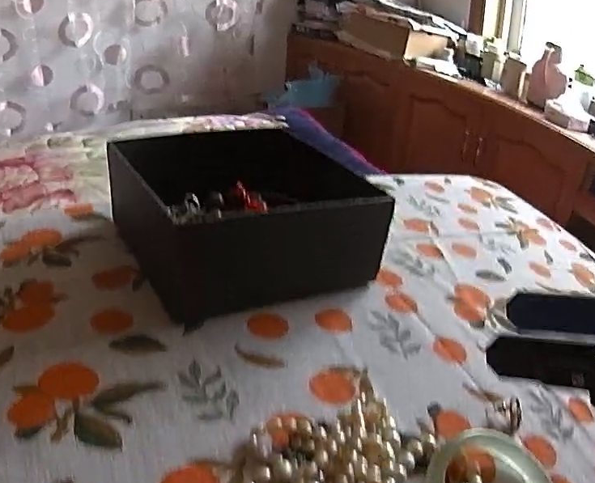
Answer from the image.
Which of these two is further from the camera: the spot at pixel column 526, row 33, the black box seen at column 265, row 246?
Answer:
the spot at pixel column 526, row 33
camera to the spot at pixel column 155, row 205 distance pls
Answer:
22.6 centimetres
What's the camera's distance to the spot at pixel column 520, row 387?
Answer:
24.4 centimetres
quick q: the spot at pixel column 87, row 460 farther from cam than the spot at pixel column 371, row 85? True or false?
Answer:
false
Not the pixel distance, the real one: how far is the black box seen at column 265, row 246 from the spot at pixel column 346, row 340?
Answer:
6.2 centimetres
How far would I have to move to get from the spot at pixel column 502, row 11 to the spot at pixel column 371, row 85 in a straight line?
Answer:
71.8 centimetres
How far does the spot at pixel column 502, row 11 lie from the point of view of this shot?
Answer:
184.4 centimetres
